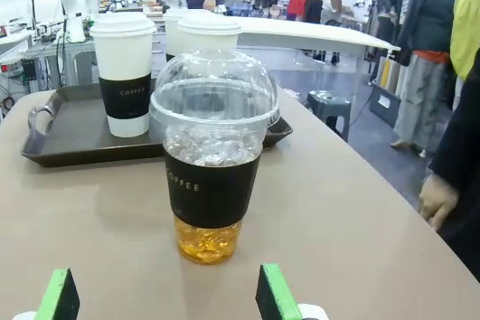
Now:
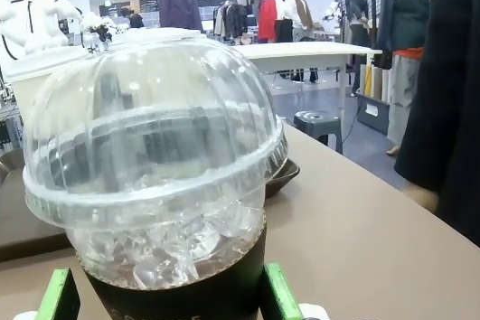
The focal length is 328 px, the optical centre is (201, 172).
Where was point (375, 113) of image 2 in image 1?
[387, 105]
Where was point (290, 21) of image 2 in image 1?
[320, 2]
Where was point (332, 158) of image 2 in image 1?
[321, 129]
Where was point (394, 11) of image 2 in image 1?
[420, 13]
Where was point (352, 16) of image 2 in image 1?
[381, 8]
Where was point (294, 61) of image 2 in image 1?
[317, 43]
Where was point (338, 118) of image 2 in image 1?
[349, 103]
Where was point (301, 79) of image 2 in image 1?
[322, 59]
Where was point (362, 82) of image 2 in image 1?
[379, 73]
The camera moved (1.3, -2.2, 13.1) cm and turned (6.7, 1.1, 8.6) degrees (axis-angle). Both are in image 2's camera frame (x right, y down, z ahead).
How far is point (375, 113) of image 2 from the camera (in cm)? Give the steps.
Same point in image 1: (387, 105)
Lens distortion: too large to triangulate
Depth ~ 270.9 cm
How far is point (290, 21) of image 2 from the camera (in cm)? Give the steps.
Same point in image 1: (320, 2)
Lens distortion: too large to triangulate
Depth ~ 454.4 cm
